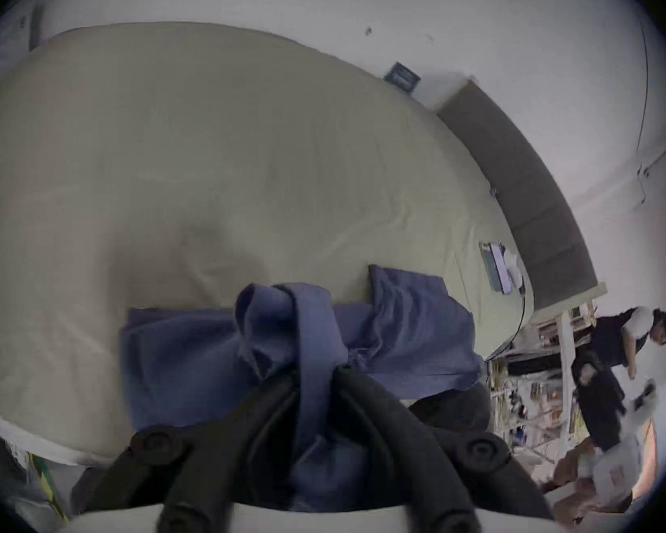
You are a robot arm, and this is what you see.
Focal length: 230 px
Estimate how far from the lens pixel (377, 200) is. The image puts pixel (377, 200) at a depth of 35.8 cm.
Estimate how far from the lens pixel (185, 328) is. The image puts pixel (185, 328) at a depth of 15.0 cm.
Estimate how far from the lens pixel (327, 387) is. The image puts pixel (327, 387) at a depth of 8.3 cm.
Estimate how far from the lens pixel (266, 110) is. The image puts pixel (266, 110) at a depth of 30.9 cm.
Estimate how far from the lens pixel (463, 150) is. The image puts pixel (463, 150) at a depth of 81.4 cm.
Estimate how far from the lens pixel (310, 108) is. The image puts pixel (310, 108) at a depth of 37.4 cm.
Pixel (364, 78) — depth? From the viewpoint of this photo, pixel (364, 78) is 67.5 cm away.
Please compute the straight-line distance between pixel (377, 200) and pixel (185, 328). The distance of pixel (377, 200) from pixel (185, 328) is about 32.2 cm.
